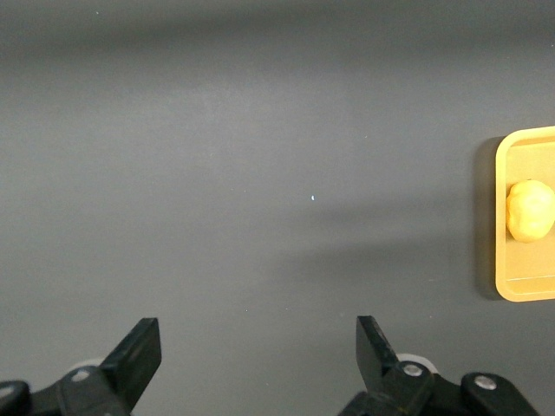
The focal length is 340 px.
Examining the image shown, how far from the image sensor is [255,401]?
1.988 ft

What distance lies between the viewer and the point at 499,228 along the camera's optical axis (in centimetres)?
50.4

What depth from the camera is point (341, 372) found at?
589mm

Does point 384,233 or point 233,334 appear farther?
point 233,334

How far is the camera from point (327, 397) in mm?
599

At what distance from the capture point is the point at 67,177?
0.538 meters

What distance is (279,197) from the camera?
53.3 cm

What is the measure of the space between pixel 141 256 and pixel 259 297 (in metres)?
0.209

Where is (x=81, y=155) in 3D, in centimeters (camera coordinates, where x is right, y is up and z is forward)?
(-31.7, 8.9, 53.0)

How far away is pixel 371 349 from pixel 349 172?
16.57 inches

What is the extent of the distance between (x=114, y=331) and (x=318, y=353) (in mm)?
362

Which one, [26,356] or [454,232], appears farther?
[26,356]

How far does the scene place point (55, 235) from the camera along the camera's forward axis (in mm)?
558

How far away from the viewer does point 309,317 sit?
571mm

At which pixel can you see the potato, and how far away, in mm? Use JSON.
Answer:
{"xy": [529, 211], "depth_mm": 471}

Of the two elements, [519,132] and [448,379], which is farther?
[448,379]

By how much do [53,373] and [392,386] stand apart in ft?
2.364

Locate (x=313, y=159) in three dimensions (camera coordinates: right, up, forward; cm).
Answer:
(5.1, 8.1, 52.0)
